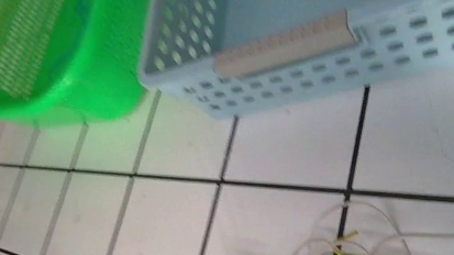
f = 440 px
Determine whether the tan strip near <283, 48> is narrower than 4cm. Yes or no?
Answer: yes
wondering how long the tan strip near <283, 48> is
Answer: Around 7.7cm long.
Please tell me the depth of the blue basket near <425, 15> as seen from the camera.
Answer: 21.0cm or so.
